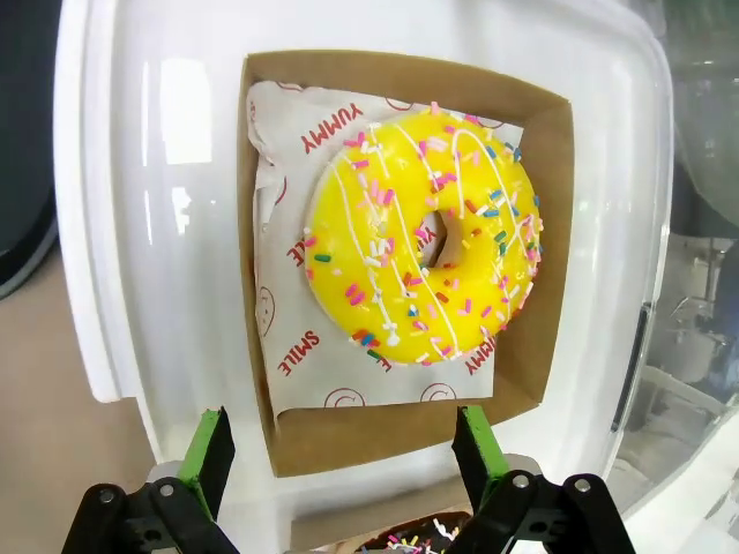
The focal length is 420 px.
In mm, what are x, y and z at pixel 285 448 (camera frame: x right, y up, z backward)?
(-30, -61, -153)

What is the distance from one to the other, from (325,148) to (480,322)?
85 mm

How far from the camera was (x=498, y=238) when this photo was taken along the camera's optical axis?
148 mm

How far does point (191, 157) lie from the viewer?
0.136 m

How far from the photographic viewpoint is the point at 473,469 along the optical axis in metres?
0.108

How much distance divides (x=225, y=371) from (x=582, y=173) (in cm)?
19.6

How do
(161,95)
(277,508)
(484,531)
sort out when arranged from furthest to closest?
(277,508), (161,95), (484,531)

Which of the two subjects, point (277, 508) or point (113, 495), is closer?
point (113, 495)

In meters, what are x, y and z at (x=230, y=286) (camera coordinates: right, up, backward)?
(-0.050, 0.001, -0.153)

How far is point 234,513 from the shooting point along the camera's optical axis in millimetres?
176

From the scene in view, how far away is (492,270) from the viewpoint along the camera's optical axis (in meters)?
0.150

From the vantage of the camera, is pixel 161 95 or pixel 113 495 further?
pixel 161 95

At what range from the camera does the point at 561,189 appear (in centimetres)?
15.8

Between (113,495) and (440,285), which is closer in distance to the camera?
(113,495)

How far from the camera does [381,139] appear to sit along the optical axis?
0.449 feet

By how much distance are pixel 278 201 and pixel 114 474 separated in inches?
5.78

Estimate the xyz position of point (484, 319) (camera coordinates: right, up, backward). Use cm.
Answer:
(4.5, -1.1, -15.3)

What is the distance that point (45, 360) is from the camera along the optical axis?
0.142m

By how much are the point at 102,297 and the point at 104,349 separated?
0.057 ft

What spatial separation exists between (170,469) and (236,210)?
0.294 ft

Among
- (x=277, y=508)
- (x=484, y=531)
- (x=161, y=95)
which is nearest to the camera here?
(x=484, y=531)

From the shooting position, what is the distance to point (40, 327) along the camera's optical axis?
139mm

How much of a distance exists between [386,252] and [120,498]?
0.109 metres
